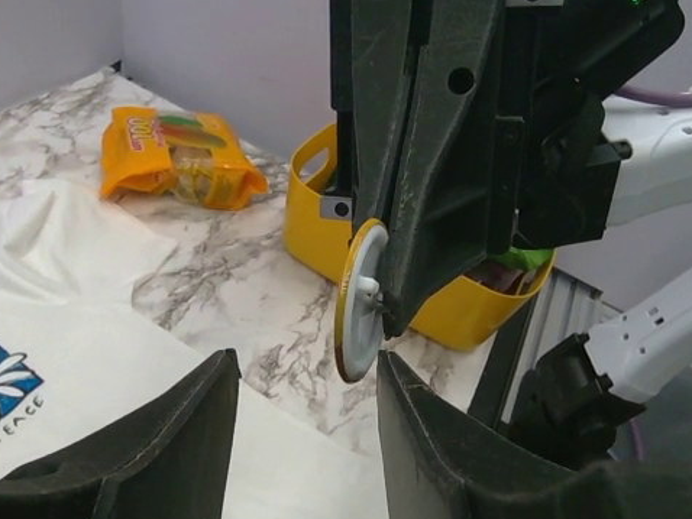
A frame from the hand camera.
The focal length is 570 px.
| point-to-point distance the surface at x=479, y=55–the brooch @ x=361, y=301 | 88 millimeters |
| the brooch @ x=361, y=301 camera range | 146 millimeters |
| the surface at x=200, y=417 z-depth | 97 millimeters |
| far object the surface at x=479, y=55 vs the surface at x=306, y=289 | the surface at x=306, y=289 |
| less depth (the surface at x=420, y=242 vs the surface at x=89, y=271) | the surface at x=420, y=242 |
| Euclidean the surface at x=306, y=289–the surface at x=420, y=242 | 511 millimeters |
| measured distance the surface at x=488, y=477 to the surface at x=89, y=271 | 602 millimeters |
